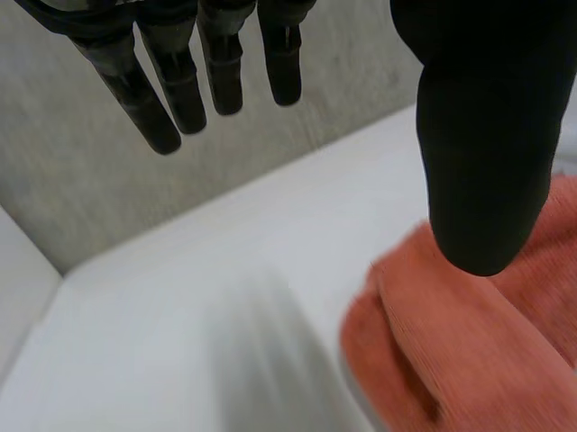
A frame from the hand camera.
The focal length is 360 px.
[request] Camera distance of point (328, 241), in centimeters?
[reply] 43.4
[request] Camera distance of point (2, 191), in centimeters?
[reply] 60.7
[request] Camera distance of point (42, 196), in centimeters?
[reply] 63.1
[request] Camera distance of point (59, 303), in centimeters?
[reply] 56.2
[request] Camera distance of point (324, 307), in centimeters?
[reply] 33.9
[request] Camera distance of point (47, 272), in centimeters?
[reply] 63.6
[request] Give me the range from the camera to point (35, 274). [centimeters]
[reply] 60.4
[request] Now find how far point (42, 196) is from point (2, 191). [centimeters]
[reply] 5.9
